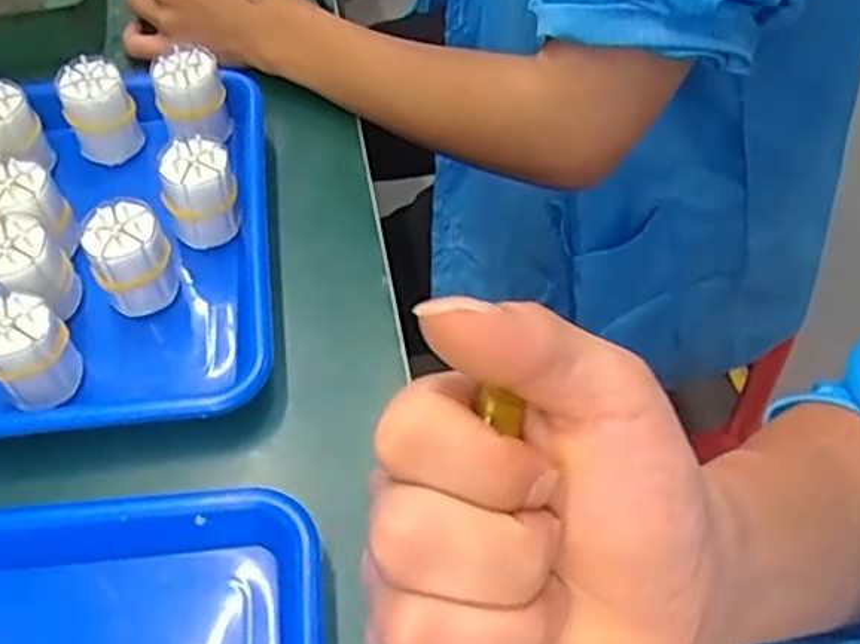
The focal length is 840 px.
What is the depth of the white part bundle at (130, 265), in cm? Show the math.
Endpoints: (102, 204), (156, 313)
Actual size ≈ 6.4 cm
Size in pixels = sqrt((156 - 102)^2 + (313 - 204)^2) = 122 px
Depth = focal length * actual size / size in pixels = 840 * 6.4 / 122 = 44.1 cm
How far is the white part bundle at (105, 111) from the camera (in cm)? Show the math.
Endpoints: (75, 59), (125, 162)
Actual size ≈ 7.0 cm
Size in pixels = sqrt((125 - 75)^2 + (162 - 59)^2) = 114 px
Depth = focal length * actual size / size in pixels = 840 * 7.0 / 114 = 51.6 cm
